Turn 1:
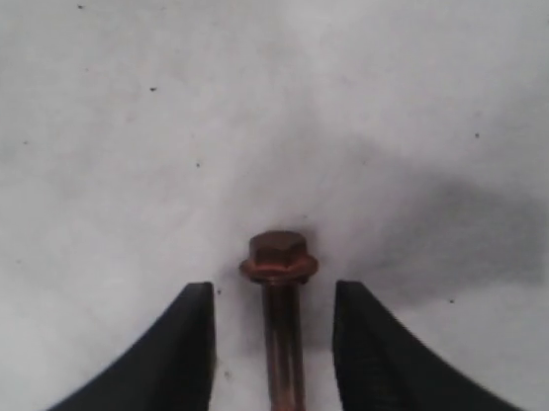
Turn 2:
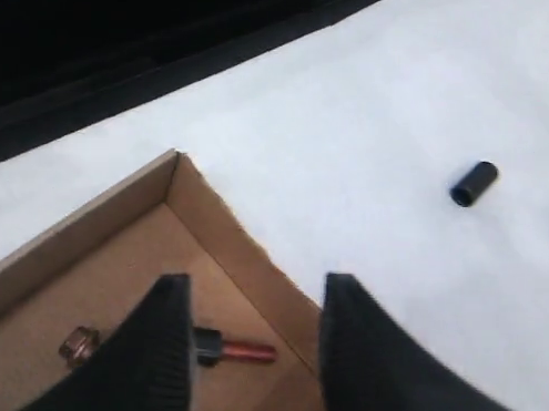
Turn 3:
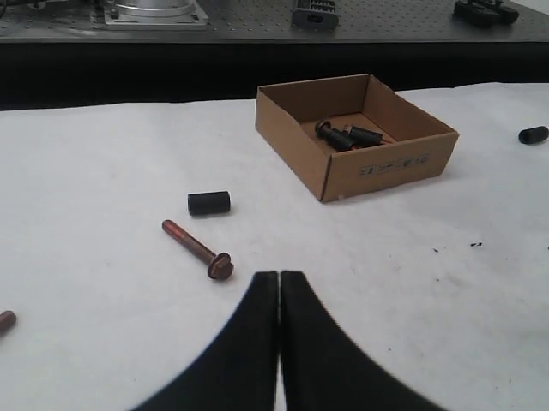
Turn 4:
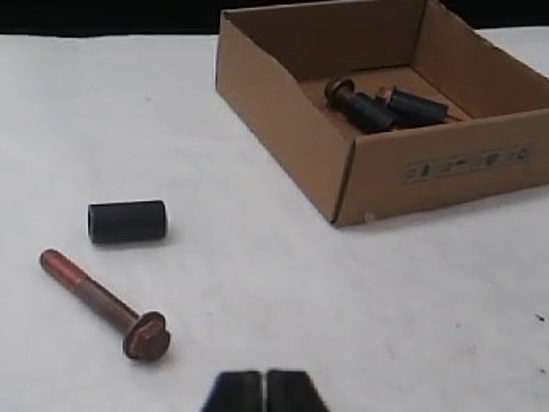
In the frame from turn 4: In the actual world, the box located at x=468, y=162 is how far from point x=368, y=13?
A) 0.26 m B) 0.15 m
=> B) 0.15 m
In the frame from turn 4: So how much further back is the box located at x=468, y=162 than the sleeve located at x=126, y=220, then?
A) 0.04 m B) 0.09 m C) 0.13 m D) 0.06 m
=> D) 0.06 m
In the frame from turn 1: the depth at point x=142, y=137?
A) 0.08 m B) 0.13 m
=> B) 0.13 m
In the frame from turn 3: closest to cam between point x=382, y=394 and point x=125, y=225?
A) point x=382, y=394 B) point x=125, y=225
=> A) point x=382, y=394
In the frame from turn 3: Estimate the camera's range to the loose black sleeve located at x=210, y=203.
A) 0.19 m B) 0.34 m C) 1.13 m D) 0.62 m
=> B) 0.34 m
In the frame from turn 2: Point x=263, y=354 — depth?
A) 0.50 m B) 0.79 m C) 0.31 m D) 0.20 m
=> C) 0.31 m
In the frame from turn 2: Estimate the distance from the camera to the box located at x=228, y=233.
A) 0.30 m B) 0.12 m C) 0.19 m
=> A) 0.30 m
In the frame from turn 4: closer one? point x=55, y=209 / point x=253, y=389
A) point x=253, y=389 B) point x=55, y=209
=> A) point x=253, y=389
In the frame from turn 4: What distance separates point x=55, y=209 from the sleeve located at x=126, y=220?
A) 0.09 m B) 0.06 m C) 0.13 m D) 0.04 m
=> D) 0.04 m
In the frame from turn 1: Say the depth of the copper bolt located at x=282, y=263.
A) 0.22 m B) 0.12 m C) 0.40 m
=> B) 0.12 m
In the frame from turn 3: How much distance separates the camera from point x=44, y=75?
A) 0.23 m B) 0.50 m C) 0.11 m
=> B) 0.50 m
